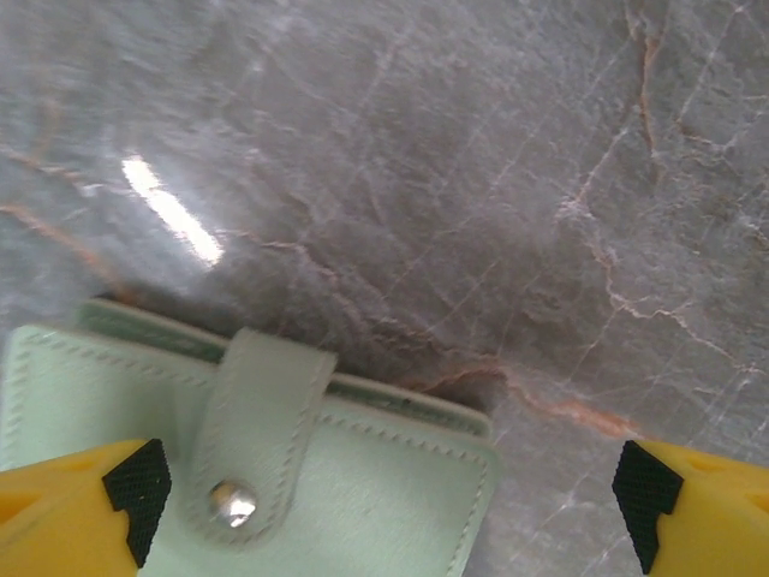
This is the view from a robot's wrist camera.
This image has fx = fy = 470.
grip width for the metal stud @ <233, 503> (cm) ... 1.0
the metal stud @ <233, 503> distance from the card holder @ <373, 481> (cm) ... 3.1
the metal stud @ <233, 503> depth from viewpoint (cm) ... 10.2
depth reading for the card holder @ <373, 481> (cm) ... 10.4
